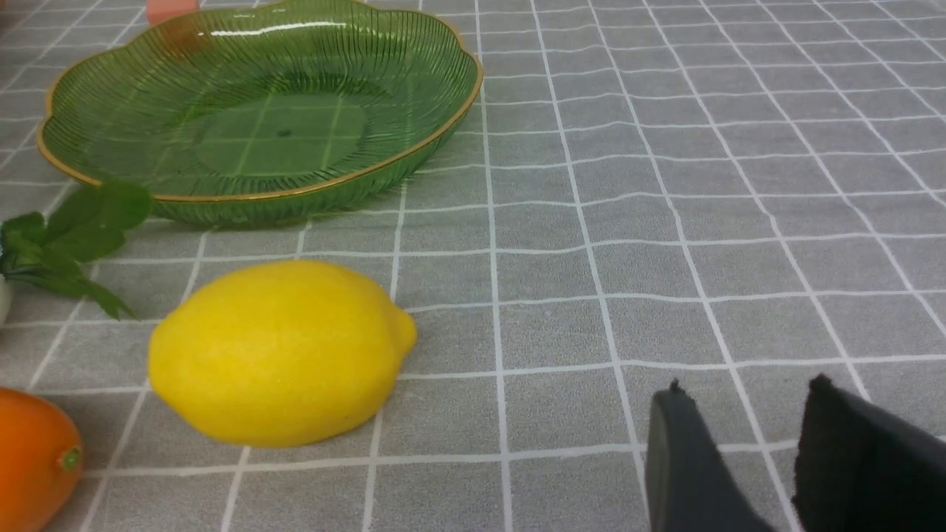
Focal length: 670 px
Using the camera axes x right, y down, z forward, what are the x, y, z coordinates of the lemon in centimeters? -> [-6.6, 2.3, 21.6]
